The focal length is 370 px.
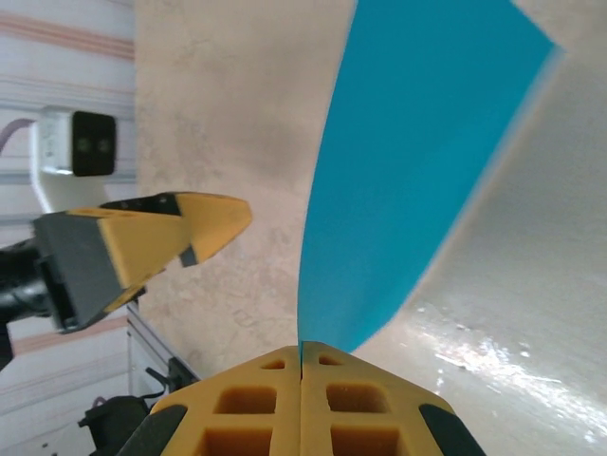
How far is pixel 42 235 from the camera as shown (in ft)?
0.62

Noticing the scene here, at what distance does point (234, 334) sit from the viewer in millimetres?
464

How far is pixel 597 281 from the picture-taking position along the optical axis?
0.19m

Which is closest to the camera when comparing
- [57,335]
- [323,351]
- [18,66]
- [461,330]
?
[323,351]

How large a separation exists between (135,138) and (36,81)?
0.517 ft

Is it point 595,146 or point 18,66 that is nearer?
point 595,146

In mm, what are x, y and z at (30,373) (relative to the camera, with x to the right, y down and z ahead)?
(-490, 268, 671)

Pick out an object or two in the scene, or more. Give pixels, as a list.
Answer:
- sheet (417, 161)

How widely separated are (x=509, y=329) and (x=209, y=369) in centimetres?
42.2

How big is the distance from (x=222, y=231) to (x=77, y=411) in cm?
69.9

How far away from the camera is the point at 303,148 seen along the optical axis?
34.1 centimetres

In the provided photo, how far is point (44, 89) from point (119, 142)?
5.12 inches

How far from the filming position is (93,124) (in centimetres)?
24.0

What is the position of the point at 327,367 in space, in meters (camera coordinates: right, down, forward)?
(0.006, 0.029, 0.078)

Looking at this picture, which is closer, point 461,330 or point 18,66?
point 461,330

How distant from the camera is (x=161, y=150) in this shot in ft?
1.87

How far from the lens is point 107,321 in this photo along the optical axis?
0.75 m

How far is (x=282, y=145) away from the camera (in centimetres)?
36.3
